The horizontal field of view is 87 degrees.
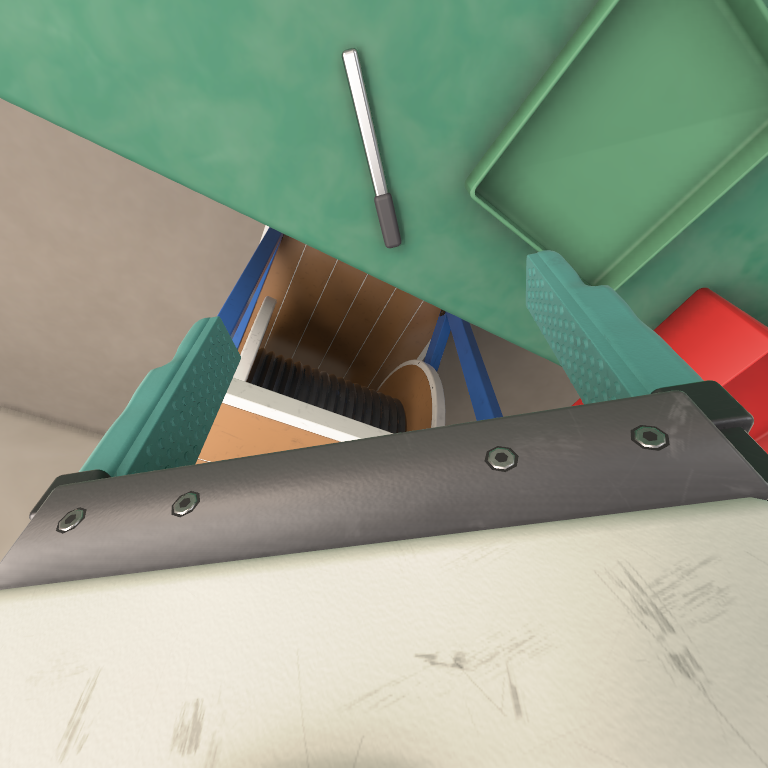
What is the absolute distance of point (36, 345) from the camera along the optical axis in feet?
4.510

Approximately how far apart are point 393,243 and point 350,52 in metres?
0.159

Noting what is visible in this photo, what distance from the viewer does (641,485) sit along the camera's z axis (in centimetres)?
5.2

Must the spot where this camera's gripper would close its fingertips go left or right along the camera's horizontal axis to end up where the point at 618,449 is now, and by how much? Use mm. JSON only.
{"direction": "right", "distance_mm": 37}

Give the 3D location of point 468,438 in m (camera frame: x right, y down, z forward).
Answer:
(0.013, 0.009, 0.064)

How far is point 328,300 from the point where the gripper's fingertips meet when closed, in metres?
1.007

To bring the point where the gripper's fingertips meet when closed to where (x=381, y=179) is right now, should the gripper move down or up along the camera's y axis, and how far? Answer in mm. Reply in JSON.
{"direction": "up", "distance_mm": 168}

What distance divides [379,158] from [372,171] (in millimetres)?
13

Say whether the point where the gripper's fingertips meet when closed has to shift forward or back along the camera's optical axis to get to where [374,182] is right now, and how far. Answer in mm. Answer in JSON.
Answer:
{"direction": "forward", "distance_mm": 239}

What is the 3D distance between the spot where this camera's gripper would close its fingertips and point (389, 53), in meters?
0.307

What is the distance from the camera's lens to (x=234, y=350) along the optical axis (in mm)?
157

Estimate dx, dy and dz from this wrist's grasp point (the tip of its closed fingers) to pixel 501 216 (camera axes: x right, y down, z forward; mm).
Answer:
(116, -132, 237)

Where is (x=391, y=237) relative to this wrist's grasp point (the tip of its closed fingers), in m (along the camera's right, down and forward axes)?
(0.012, -0.124, 0.270)

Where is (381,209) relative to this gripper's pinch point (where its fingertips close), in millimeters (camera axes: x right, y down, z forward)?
(2, -146, 252)

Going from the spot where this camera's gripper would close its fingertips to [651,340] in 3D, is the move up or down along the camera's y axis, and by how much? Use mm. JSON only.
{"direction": "down", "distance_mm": 18}

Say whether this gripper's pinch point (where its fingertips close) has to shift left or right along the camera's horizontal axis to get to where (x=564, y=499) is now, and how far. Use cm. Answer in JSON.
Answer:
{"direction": "right", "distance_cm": 2.8}

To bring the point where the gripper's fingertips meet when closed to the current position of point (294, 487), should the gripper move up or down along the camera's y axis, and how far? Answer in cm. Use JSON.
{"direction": "down", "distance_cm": 4.4}

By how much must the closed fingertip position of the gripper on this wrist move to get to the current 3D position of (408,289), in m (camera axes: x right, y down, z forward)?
(0.033, -0.082, 0.320)

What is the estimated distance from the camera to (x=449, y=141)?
0.376 m
